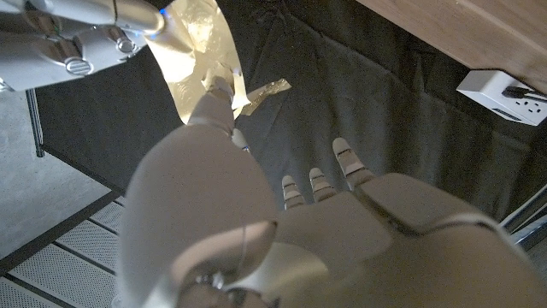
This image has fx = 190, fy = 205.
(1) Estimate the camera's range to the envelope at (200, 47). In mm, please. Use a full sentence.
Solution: The distance between the lens and the envelope at (200, 47) is 140 mm.
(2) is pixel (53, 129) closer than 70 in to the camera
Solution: yes
